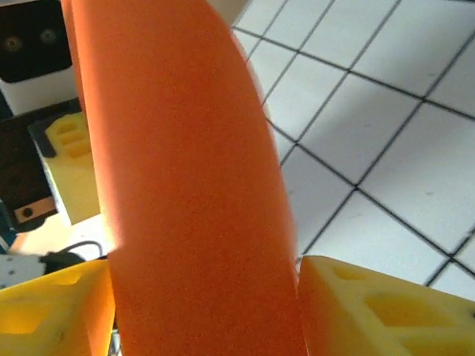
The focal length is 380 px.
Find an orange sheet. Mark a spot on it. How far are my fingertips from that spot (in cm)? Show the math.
Where the fingertips would meet: pixel (204, 277), depth ≈ 9.3 cm
Orange sheet: pixel (193, 200), depth ≈ 8.2 cm
Forward = object depth − fingertip depth = 8.2 − 9.3 = -1.1 cm
Right of the fingertips ≈ -0.3 cm
Down from the fingertips ≈ -2.1 cm
Distance = √(forward² + right² + down²) = √((-1.1)² + (-0.3)² + (-2.1)²) = 2.4 cm
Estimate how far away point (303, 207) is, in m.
0.396
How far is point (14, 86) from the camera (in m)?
0.203
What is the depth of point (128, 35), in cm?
8.4
